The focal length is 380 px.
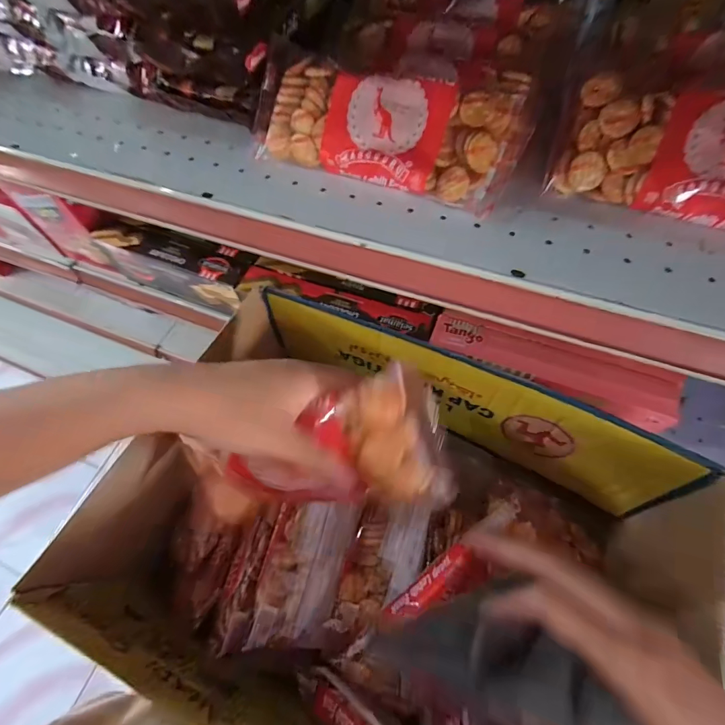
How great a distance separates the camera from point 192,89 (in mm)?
321

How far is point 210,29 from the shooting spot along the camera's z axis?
278 millimetres

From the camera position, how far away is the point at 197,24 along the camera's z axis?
28.0cm

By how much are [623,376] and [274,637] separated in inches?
14.31

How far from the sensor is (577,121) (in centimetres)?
26.7

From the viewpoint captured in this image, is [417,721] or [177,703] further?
[417,721]

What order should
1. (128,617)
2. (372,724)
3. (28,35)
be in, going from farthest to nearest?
(28,35) → (128,617) → (372,724)

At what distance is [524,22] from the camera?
0.314 metres

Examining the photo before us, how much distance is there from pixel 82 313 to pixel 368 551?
85.2 cm

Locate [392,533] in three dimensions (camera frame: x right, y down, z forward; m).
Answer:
(0.027, 0.154, 0.342)

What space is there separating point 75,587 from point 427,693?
0.276 meters

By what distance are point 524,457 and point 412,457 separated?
0.232 meters

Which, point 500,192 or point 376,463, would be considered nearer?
point 376,463

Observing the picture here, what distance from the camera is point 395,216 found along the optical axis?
0.937ft

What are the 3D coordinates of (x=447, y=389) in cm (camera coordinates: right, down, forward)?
(7.9, 2.5, 35.2)

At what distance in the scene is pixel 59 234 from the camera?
0.494m

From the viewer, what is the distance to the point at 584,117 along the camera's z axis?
0.868ft

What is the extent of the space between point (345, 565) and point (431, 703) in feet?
0.389

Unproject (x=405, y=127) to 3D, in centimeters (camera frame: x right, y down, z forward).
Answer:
(3.1, -16.9, 27.2)

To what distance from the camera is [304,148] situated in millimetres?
297

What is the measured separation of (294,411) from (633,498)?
29.9cm

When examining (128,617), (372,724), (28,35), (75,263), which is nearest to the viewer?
(372,724)

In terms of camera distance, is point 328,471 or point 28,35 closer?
point 328,471
